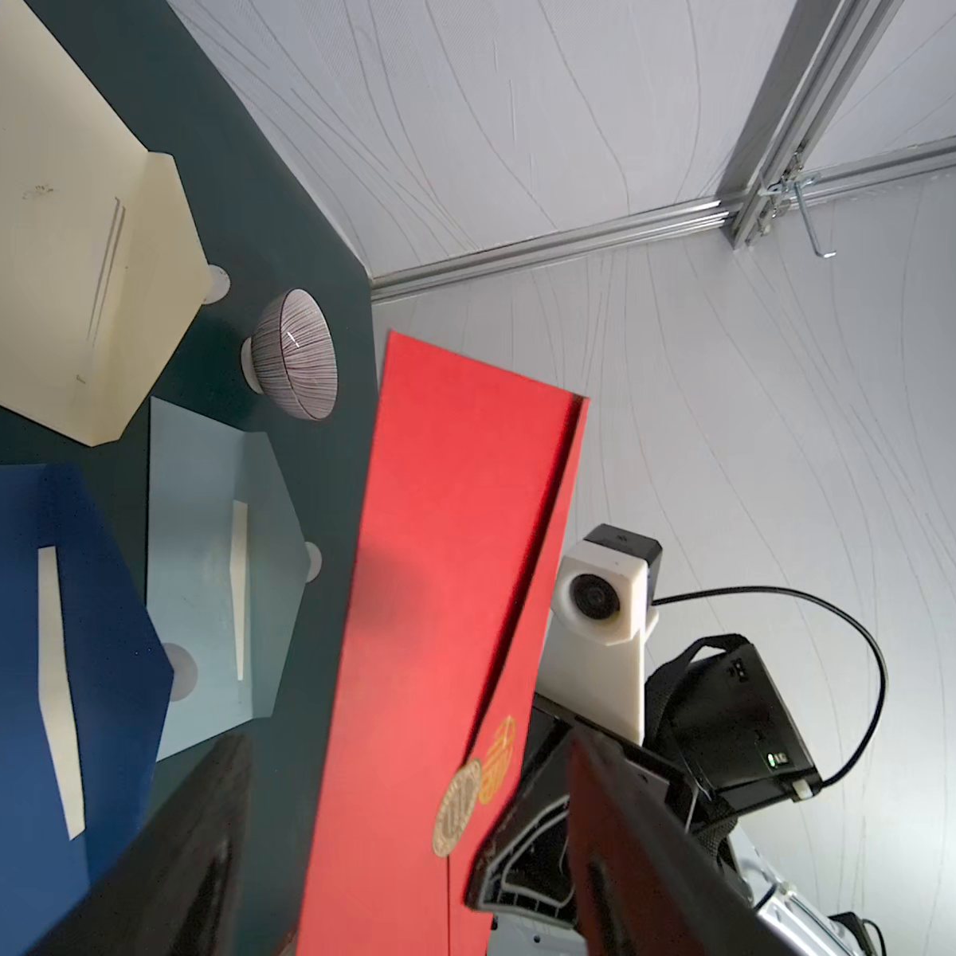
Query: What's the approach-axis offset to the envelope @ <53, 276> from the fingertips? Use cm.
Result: 25.1
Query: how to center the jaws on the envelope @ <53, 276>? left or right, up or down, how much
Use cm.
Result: 20.3 left and 3.8 up
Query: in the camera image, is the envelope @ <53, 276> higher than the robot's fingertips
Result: yes
